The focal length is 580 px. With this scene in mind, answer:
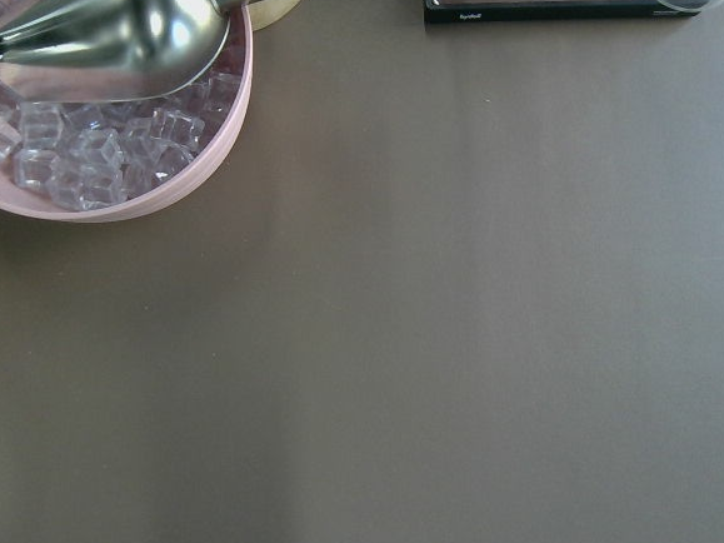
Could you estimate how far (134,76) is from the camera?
33.9 cm

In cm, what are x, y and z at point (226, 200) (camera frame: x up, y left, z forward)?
(5.1, 9.7, 41.9)

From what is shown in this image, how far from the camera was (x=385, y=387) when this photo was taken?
396mm

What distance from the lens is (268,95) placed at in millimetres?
432

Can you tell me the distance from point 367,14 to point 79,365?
1.083ft

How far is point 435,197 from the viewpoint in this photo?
0.418m

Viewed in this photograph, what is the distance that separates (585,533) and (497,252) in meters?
0.198

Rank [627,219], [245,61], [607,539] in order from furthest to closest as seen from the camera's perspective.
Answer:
[627,219], [607,539], [245,61]

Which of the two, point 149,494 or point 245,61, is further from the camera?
point 149,494

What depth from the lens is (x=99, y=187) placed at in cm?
36.6

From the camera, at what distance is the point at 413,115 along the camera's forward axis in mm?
429

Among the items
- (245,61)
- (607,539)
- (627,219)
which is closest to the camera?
(245,61)

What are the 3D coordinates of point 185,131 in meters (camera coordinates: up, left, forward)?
(0.087, 0.110, 0.364)

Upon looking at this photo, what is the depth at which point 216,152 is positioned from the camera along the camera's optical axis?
340 millimetres

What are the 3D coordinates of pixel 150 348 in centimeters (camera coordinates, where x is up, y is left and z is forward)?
(-5.3, 14.6, 40.2)

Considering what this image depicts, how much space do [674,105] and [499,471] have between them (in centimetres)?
29.8

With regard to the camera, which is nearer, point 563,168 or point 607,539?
point 607,539

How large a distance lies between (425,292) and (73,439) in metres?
0.260

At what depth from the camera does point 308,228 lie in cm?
41.5

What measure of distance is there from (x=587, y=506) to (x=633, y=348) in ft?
0.366

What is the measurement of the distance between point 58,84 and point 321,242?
189 millimetres

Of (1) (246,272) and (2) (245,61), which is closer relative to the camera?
(2) (245,61)

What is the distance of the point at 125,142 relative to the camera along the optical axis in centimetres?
36.6
